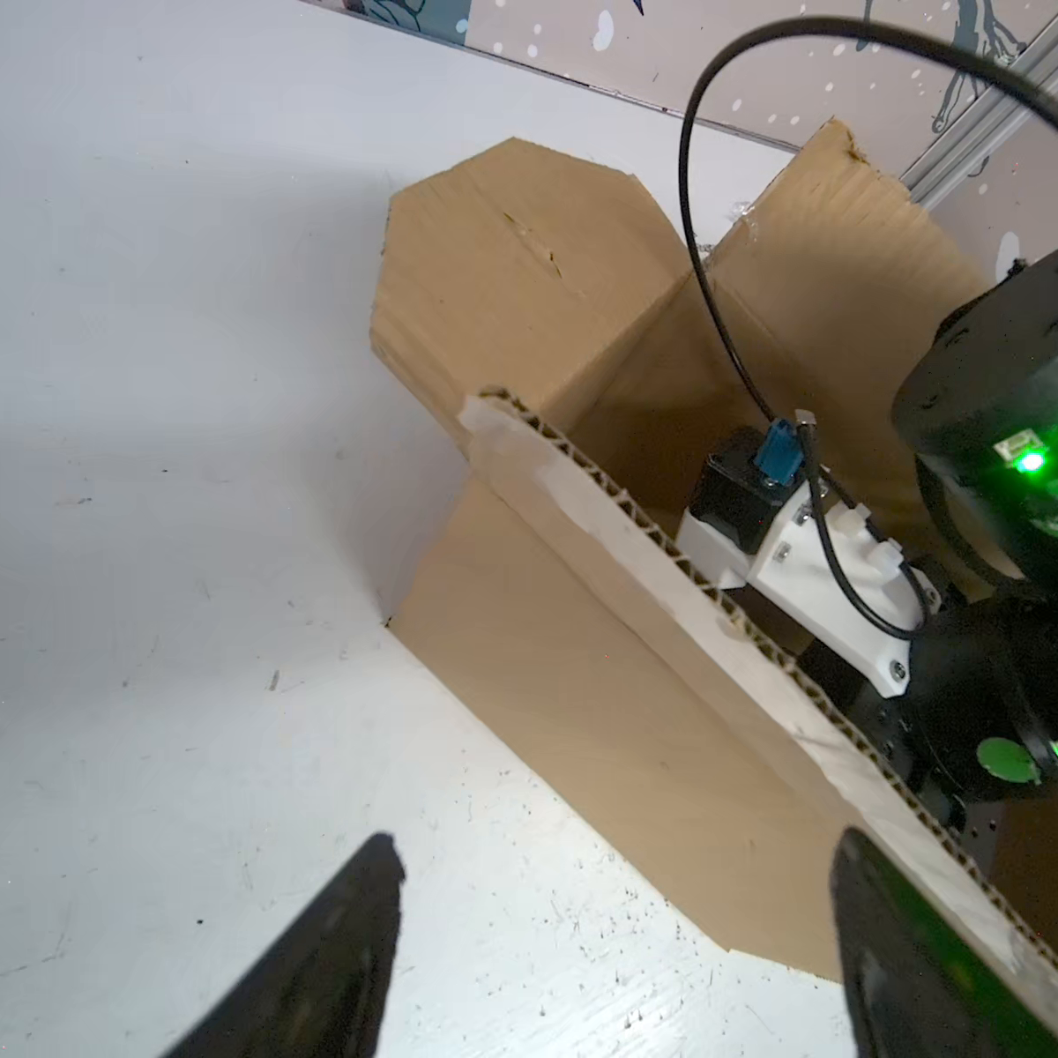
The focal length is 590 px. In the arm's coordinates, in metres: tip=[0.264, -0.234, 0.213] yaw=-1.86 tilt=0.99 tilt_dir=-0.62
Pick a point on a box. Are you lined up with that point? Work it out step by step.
Box: pixel (607, 725)
Spot straight below the gripper: (399, 836)
Gap right in the picture ~ 0.053 m
Gap up in the picture ~ 0.035 m
Picture right, in the arm's axes = (cos(yaw), sin(yaw)) = (cos(-1.86), sin(-1.86)) = (-0.285, -0.958)
Picture up, in the arm's axes = (-sin(yaw), cos(yaw)) = (0.958, -0.285)
Move = gap right * picture right + gap up * picture up = 0.053 * (-0.285, -0.958) + 0.035 * (0.958, -0.285) = (0.018, -0.061) m
Goal = tip + move = (0.264, -0.234) + (0.018, -0.061) = (0.282, -0.295) m
Length of the move = sqrt(0.018**2 + (-0.061)**2) = 0.064 m
Lined up (within 0.02 m)? 0.064 >= 0.02, so no
